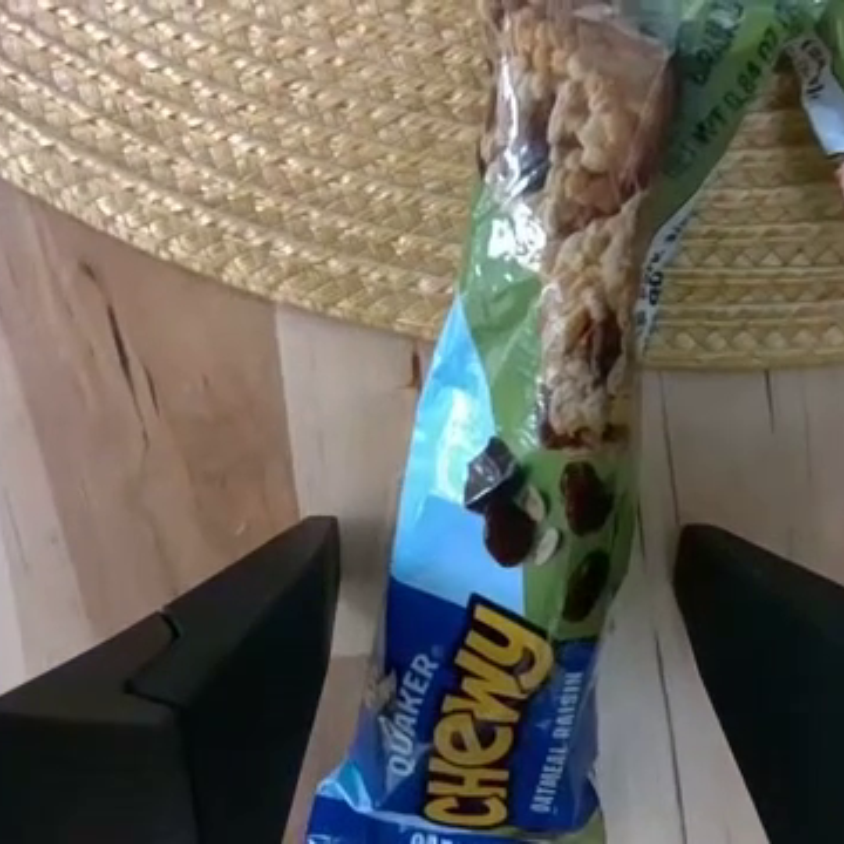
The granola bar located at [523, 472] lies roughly 0.027 m from the fingertips.
